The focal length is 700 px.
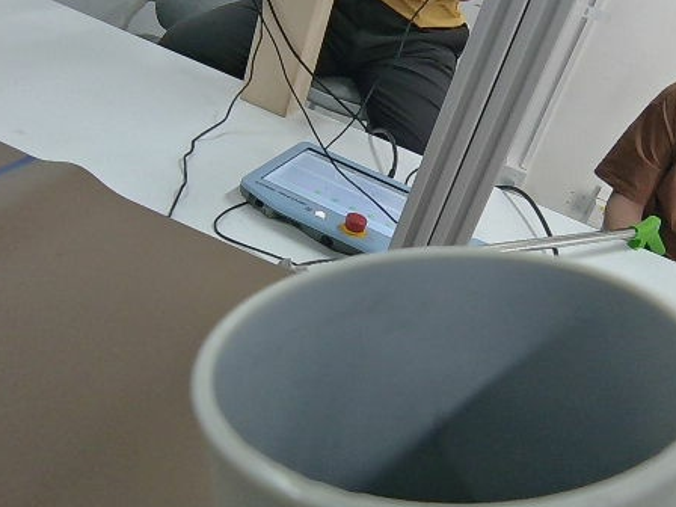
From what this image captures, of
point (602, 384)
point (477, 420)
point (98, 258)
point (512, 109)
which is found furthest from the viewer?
point (98, 258)

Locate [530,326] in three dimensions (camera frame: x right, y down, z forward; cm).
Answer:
(4.0, 1.5, 14.3)

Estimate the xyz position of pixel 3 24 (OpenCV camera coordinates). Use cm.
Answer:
(-58.5, -40.3, 126.2)

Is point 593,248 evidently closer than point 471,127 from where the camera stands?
No

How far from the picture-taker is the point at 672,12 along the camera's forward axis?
2.15m

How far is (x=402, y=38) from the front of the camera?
1.53 meters

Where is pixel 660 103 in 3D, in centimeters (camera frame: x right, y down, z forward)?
(71.0, -33.1, 147.8)

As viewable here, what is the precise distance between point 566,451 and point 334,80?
1514 millimetres

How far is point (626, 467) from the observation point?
0.13 m

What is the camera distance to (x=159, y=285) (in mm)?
605

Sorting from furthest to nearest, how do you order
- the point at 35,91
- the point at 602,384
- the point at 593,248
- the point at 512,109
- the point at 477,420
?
the point at 593,248
the point at 35,91
the point at 512,109
the point at 477,420
the point at 602,384

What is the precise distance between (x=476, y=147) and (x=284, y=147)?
2.208ft

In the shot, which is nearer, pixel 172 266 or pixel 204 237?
pixel 172 266

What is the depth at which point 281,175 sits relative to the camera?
100.9 cm

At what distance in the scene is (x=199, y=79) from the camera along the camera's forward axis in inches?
51.86

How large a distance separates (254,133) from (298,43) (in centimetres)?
18.6

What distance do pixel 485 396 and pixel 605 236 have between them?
111.7 cm

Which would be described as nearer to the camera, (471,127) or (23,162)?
(471,127)

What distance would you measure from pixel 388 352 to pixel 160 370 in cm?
40.4

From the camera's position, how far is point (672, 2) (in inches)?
84.14

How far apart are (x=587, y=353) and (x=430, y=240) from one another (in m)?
0.45

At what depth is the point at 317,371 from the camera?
0.14 m

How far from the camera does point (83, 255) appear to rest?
61.1 cm
